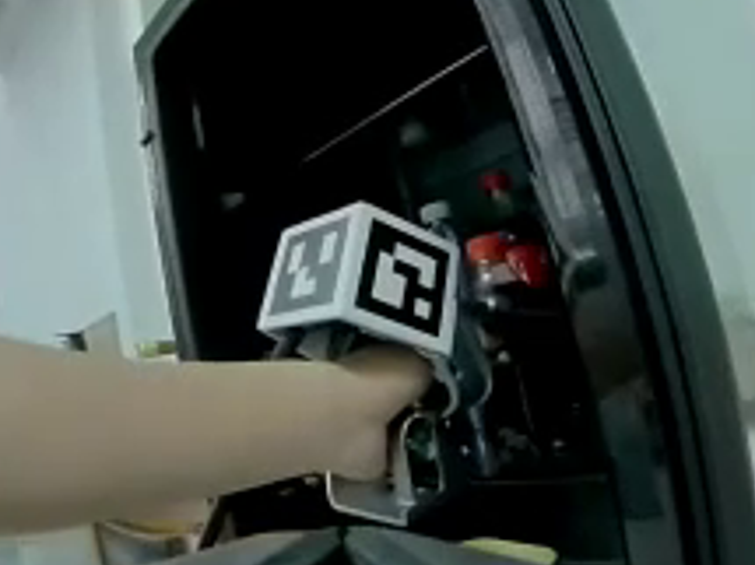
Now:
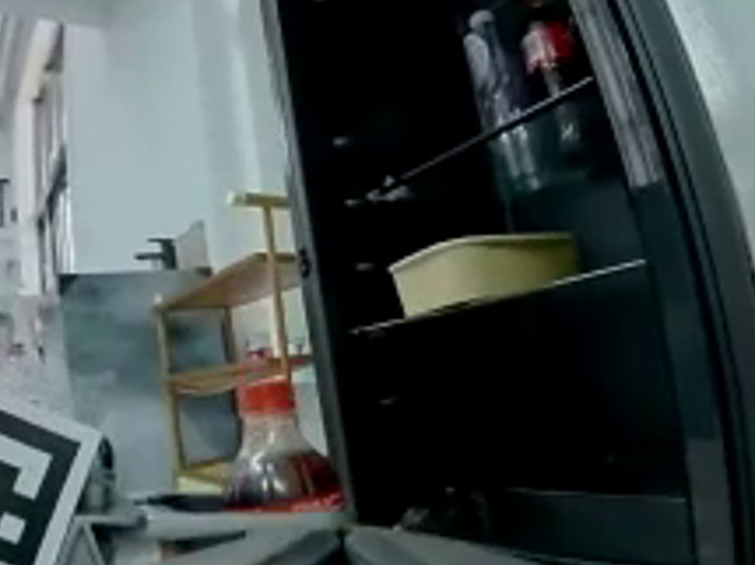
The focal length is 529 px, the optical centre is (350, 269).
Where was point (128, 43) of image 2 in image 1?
[29, 91]
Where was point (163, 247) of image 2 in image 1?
[72, 339]
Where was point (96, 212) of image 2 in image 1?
[2, 275]
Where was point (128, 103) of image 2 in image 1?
[30, 163]
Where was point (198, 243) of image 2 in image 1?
[109, 336]
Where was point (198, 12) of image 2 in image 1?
[102, 73]
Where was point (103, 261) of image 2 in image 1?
[12, 329]
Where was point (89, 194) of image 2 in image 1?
out of view
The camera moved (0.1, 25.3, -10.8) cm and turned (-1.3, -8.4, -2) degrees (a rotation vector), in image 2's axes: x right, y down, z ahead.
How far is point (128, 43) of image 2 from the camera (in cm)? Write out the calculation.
In image 1: (29, 91)
Lens distortion: too large to triangulate
Estimated depth ≈ 252.0 cm
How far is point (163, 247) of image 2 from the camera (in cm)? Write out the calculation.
In image 1: (72, 339)
Lens distortion: too large to triangulate
Estimated depth ≈ 191.4 cm
